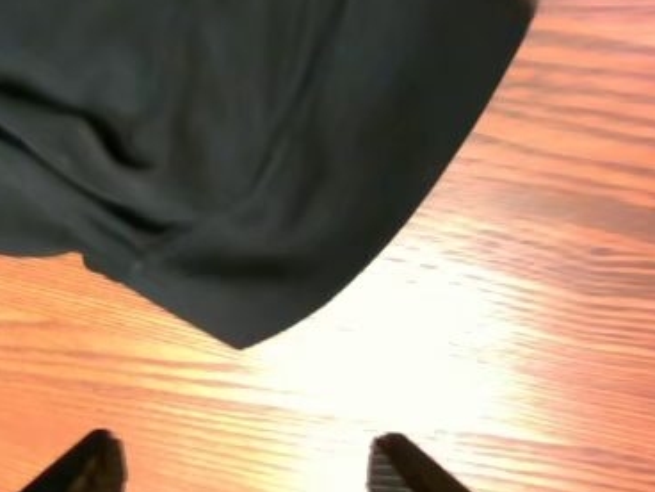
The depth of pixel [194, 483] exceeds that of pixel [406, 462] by 249 mm.
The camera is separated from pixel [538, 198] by 211 mm.
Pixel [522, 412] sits 254 mm from the camera.
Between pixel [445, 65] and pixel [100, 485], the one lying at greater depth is pixel [445, 65].
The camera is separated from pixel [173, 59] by 207 mm.
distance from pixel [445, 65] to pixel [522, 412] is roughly 148 mm
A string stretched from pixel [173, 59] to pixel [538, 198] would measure 138 mm.
